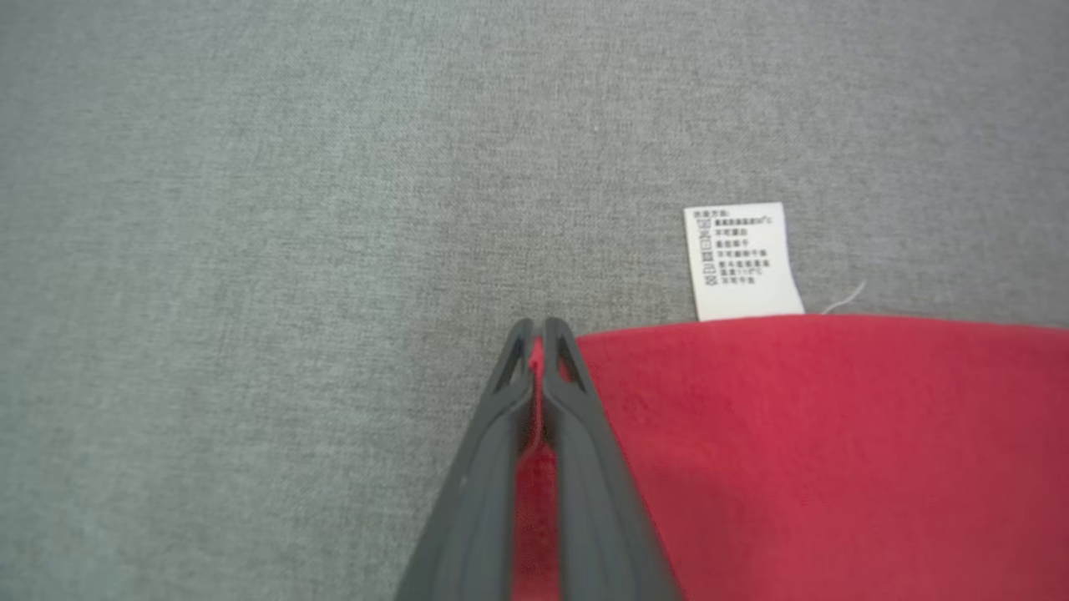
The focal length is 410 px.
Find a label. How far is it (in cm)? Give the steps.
Location: (742, 260)
Edges: (739, 204), (748, 316)
Apparent size = sqrt((748 - 739)^2 + (316 - 204)^2) = 112 px
Physical size ≈ 2.9 cm
Distance from the camera = focal length * physical size / apparent size = 410 * 2.9 / 112 = 10.6 cm
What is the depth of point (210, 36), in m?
0.136
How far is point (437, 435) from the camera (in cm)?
9.5
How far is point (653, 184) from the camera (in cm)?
10.8
